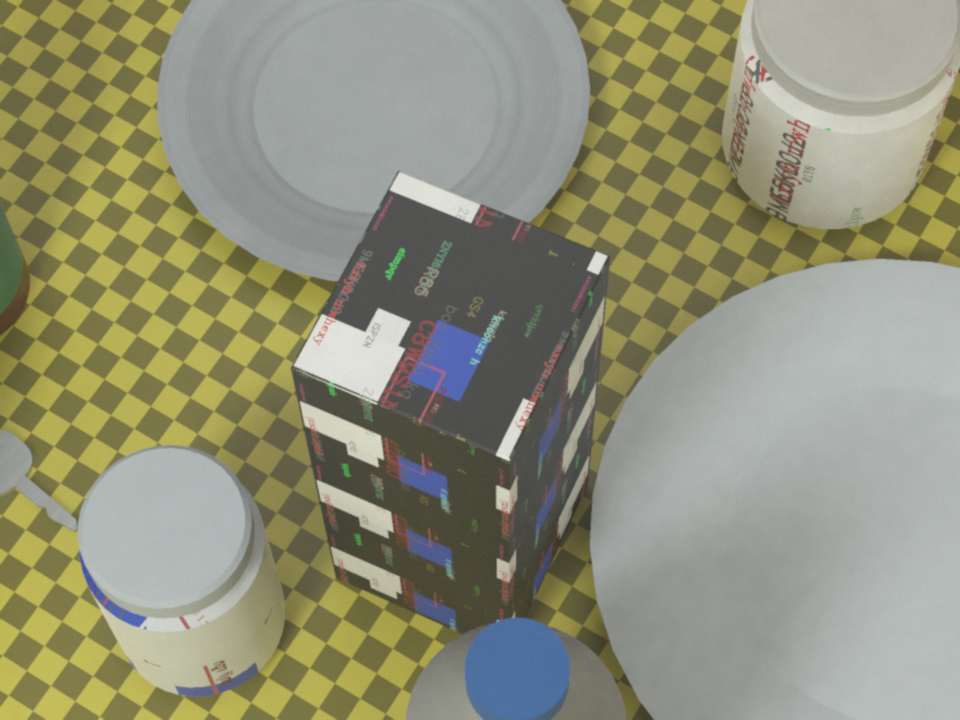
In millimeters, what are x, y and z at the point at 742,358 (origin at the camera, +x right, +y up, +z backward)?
(106, 1, -877)

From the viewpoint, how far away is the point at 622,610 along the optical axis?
2.724ft

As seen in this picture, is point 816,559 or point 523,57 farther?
point 523,57

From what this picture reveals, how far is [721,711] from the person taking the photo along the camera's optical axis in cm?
81.7

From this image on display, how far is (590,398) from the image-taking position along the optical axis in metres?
0.772

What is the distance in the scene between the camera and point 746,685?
0.824 m

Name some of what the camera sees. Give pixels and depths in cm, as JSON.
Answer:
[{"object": "plate", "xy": [364, 109], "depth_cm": 93.6}, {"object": "jar", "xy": [182, 569], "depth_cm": 74.1}]

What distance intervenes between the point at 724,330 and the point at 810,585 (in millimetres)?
109

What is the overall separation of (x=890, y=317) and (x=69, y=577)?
346 mm

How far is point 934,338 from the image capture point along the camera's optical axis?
882mm

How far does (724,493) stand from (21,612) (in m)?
0.280

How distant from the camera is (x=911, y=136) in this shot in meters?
0.852

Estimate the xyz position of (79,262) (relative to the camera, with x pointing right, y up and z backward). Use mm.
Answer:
(-168, 41, -911)

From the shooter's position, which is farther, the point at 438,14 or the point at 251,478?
the point at 438,14

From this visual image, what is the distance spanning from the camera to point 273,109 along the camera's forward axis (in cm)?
93.7

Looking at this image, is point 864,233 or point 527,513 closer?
point 527,513

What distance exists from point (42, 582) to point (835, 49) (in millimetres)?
371

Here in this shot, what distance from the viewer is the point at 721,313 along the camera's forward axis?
2.891 feet
